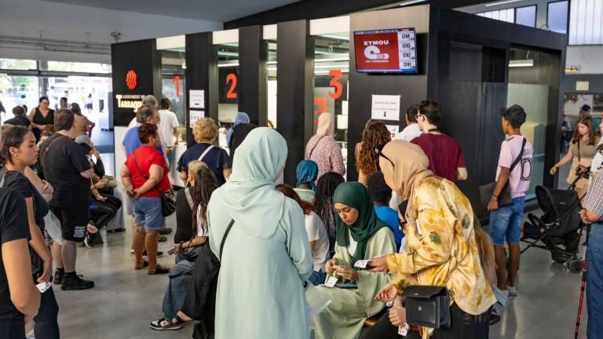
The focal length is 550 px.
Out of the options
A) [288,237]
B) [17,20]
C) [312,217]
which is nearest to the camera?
[288,237]

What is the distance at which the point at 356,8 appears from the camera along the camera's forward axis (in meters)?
13.7

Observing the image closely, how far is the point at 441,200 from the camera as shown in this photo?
93.9 inches

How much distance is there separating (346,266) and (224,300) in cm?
110

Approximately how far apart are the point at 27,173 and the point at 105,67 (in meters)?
14.4

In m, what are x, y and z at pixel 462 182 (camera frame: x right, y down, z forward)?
(2.16, 0.17, 7.30)

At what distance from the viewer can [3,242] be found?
2.12 meters

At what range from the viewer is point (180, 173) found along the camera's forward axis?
18.2ft

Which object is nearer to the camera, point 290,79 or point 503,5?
point 290,79

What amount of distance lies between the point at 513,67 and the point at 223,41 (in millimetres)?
5035

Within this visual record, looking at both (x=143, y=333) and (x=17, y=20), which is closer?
(x=143, y=333)

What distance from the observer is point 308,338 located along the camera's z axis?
2.49 m

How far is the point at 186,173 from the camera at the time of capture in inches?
214

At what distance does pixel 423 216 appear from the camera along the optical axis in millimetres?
2398

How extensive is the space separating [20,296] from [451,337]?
1835mm

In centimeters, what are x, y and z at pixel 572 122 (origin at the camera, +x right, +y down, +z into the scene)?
(929, -163, 1867)

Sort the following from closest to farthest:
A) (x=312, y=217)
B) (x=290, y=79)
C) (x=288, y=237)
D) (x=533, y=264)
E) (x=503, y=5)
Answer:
(x=288, y=237) < (x=312, y=217) < (x=533, y=264) < (x=290, y=79) < (x=503, y=5)

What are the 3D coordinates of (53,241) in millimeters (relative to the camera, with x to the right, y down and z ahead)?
(-2426, 704, 5340)

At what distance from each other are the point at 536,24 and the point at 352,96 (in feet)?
41.7

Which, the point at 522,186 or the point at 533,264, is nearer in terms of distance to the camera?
the point at 522,186

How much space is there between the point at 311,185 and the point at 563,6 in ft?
52.2

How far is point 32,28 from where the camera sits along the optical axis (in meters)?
14.4

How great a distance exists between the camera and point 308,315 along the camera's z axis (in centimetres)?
253
